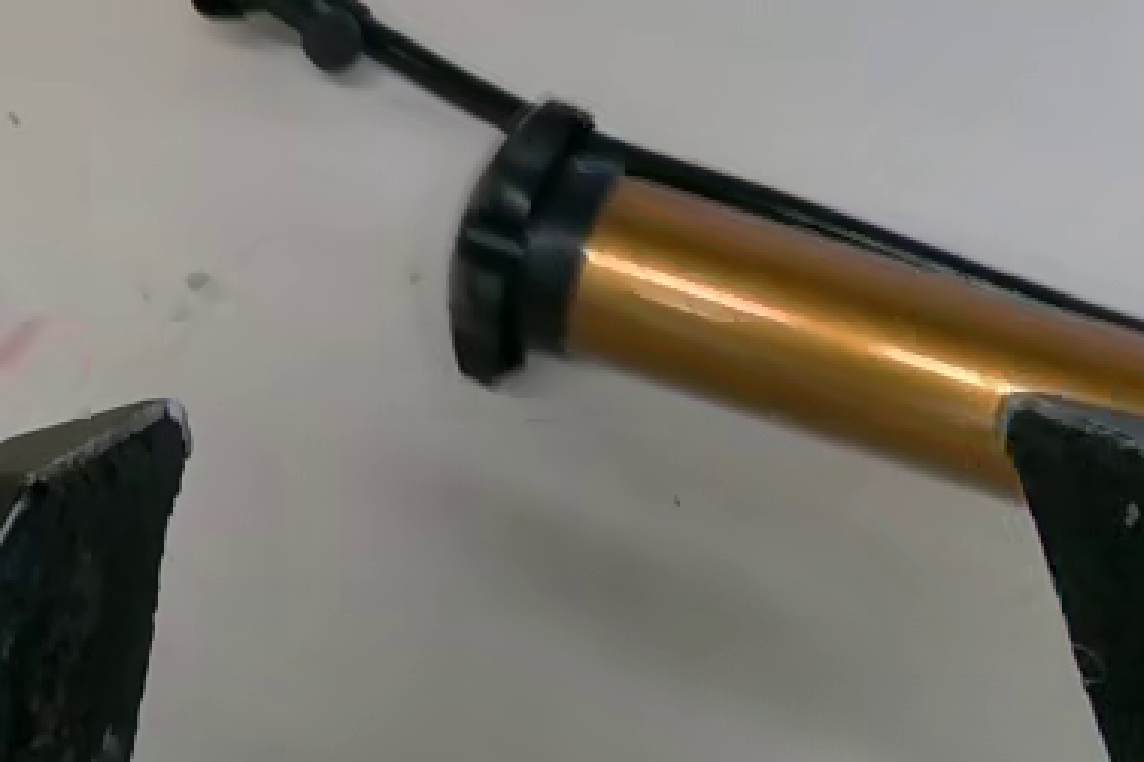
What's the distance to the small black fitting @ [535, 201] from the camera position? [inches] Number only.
7
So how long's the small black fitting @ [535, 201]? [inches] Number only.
2
